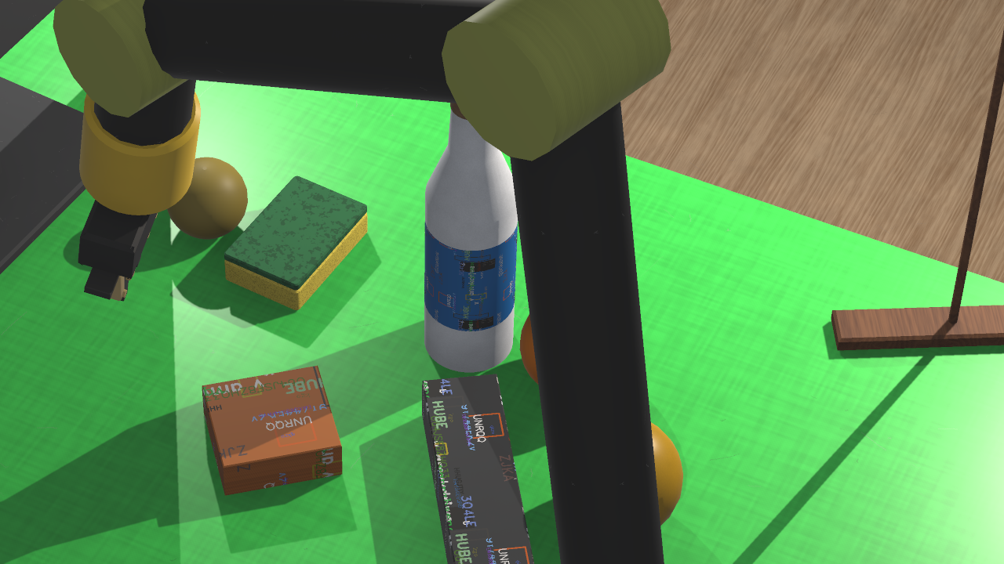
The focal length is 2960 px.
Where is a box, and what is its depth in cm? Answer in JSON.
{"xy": [271, 430], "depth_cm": 189.6}
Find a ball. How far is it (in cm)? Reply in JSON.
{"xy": [211, 200], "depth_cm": 201.7}
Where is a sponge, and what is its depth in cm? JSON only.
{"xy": [296, 243], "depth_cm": 201.9}
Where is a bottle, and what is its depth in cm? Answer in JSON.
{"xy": [470, 253], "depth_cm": 189.4}
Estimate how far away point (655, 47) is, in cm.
128.2
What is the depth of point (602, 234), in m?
1.32
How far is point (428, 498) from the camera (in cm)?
189.7
